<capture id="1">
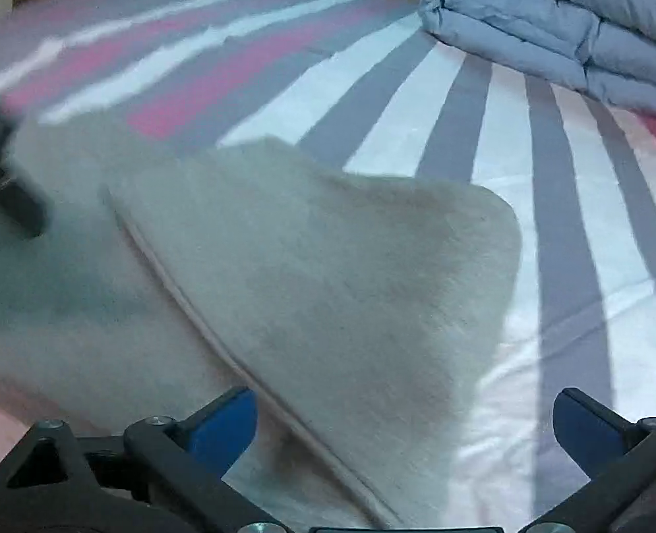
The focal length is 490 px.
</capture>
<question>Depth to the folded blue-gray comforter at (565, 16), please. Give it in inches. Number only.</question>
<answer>26.3</answer>
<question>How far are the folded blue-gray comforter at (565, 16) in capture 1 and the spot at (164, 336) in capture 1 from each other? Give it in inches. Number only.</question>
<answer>30.8</answer>
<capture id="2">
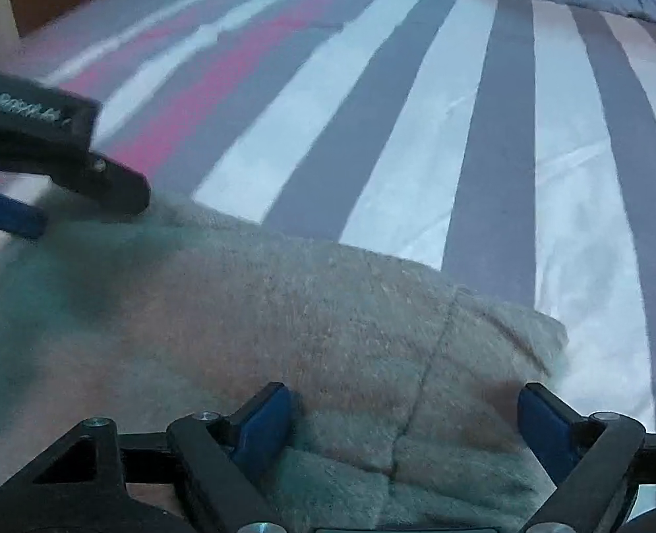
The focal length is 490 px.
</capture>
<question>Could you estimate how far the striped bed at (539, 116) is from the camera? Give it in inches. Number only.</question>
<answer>12.5</answer>
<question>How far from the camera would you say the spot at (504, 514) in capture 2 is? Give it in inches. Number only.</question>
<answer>4.7</answer>
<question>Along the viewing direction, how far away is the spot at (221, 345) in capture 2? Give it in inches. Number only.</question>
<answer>6.3</answer>
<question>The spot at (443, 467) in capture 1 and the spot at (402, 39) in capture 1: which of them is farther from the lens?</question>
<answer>spot at (402, 39) in capture 1</answer>
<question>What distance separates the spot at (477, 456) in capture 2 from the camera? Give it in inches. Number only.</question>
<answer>5.1</answer>
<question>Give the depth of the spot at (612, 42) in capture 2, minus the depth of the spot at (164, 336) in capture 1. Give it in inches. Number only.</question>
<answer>8.7</answer>
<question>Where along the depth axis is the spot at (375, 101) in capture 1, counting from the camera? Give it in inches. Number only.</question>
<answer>19.2</answer>
